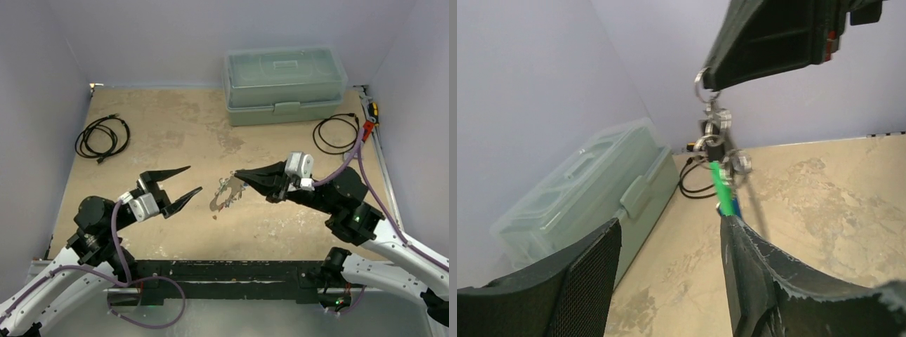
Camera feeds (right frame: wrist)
Along the camera's viewing axis, the spot at (806, 58) is 20.9 cm out.
From the lens, the spot at (520, 54) is about 72.0 cm away.
A straight line from the spot at (675, 245) to the spot at (883, 48) would be 60.6 cm long.
The spot at (524, 245) sits 55.3 cm from the camera.
The actual distance between the spot at (806, 58) and the spot at (638, 193) is close to 51.4 cm.
Seen from the camera, the spot at (883, 48) lies at a depth of 61.3 cm.
